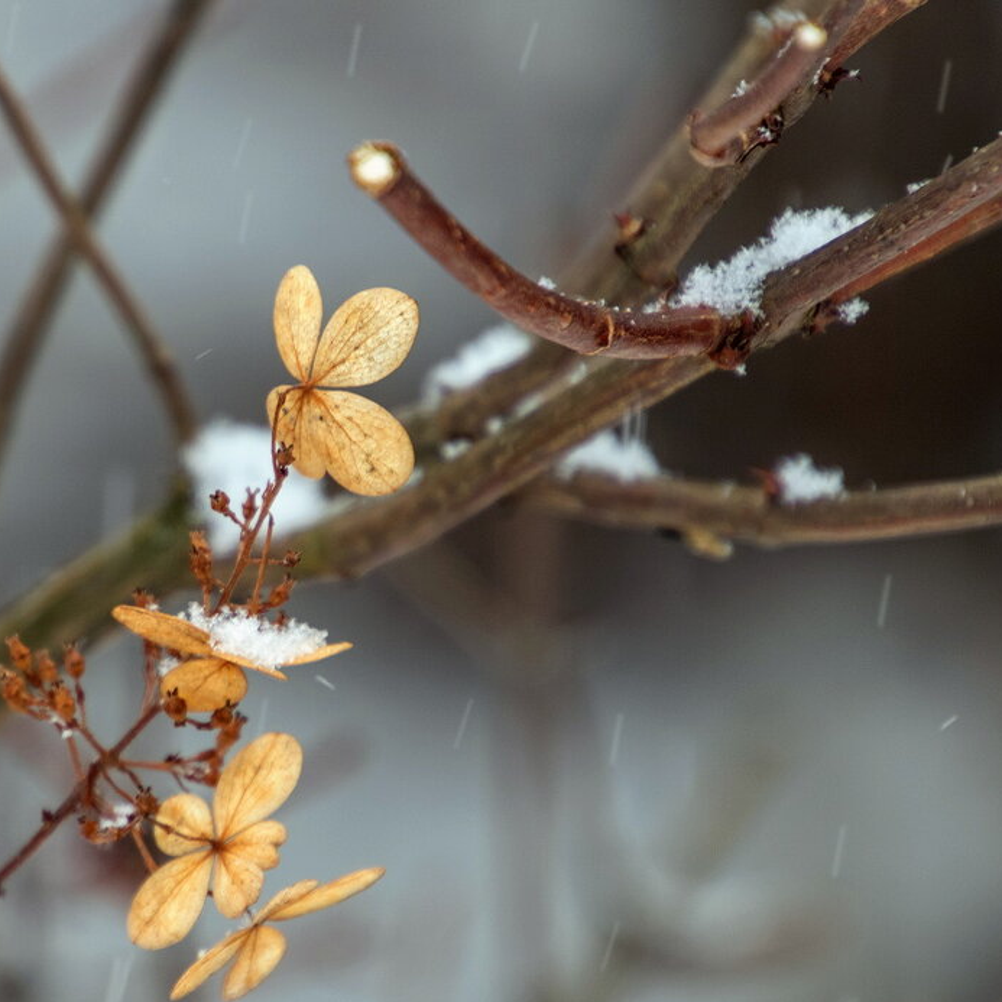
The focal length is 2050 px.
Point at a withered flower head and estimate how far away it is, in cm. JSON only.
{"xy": [328, 379], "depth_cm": 23.0}
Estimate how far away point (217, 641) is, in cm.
23.3
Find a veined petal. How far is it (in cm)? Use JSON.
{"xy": [297, 320], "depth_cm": 22.8}
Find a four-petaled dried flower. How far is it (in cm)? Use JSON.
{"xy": [224, 649], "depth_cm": 23.1}
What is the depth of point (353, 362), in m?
0.23
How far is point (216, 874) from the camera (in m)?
0.24
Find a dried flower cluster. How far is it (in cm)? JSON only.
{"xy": [232, 651], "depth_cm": 23.2}
